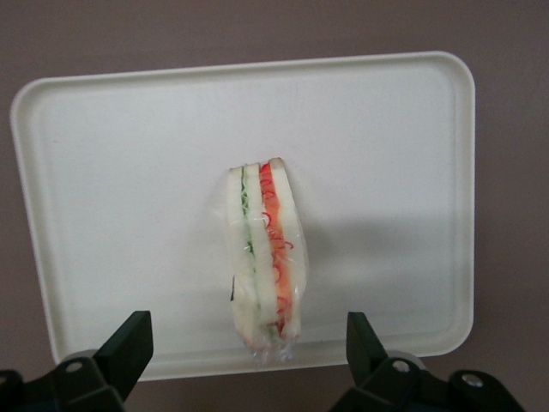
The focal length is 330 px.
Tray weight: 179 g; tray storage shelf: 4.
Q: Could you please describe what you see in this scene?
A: A sandwich in clear wrapping lies on a white rectangular tray with rounded corners. The tray rests on a plain brownish surface, and two black gripper fingers reach in from the bottom of the view.
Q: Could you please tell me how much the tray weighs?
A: It weighs 179 g.
Q: Compute the depth of the sandwich @ <261, 257> in camera coordinates. I need it in mm. A rough figure will do. Leave out the unit.
A: 220
Q: Along the viewing direction, how far away is the tray @ <103, 171>, in mm? A rough figure will do. Leave out the unit.
A: 281
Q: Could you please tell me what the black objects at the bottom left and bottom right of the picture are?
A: They are the fingers of the gripper.
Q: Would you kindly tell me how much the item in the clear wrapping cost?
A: I can't tell its price from the photo.
